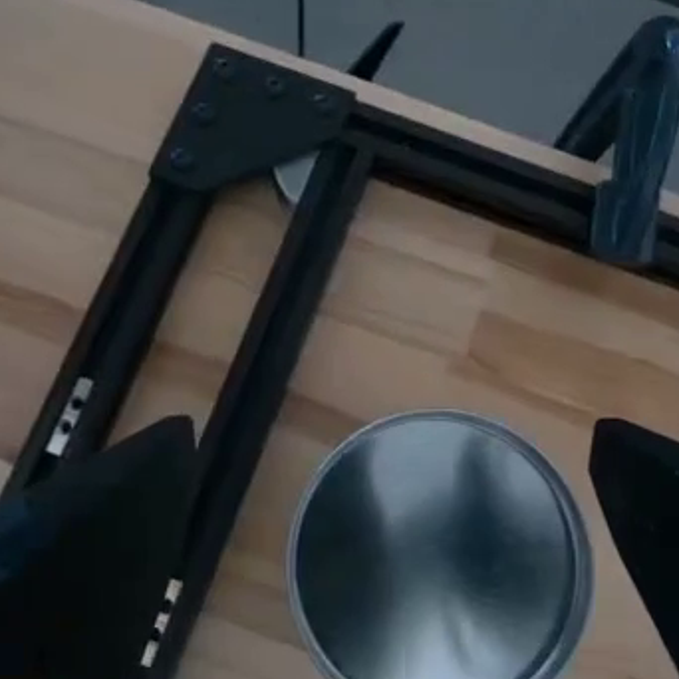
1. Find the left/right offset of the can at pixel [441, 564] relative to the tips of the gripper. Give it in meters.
0.010 m right
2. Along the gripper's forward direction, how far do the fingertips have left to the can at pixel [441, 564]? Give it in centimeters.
1.7 cm
